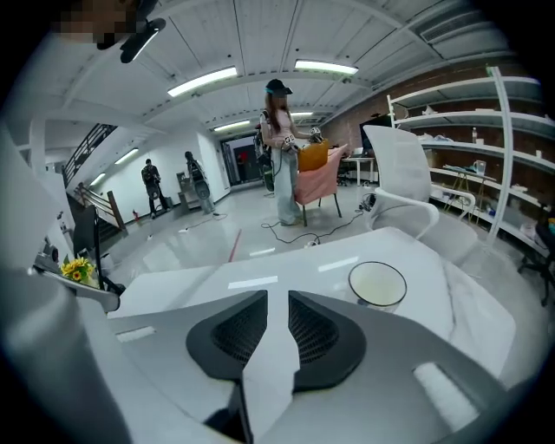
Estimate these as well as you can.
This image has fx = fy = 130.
1. is the spot at 195,232 further away than 400 cm from cam
A. No B. Yes
A. No
2. What's the camera's distance to the spot at 309,265?
A. 15 cm B. 32 cm
B. 32 cm
3. Which is farther away in this picture, the spot at 336,231 or the spot at 382,123?
A. the spot at 336,231 B. the spot at 382,123
B. the spot at 382,123
